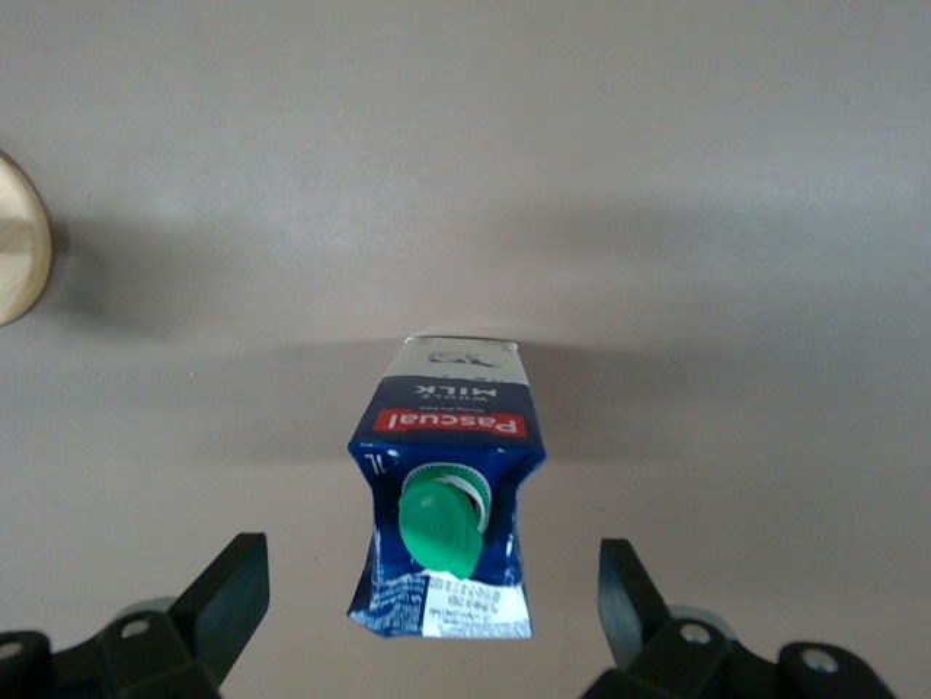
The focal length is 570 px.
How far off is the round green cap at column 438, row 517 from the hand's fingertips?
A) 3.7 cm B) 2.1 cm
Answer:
B
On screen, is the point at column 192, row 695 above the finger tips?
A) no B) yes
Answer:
A
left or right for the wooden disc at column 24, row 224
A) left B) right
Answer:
A
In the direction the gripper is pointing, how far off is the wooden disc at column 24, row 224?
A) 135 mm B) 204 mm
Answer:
B
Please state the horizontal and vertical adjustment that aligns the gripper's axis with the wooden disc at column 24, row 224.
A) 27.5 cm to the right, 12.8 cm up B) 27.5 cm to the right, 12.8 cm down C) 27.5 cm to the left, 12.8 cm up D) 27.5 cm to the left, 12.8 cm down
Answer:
C
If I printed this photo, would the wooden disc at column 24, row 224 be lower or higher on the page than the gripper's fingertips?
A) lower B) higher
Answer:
B
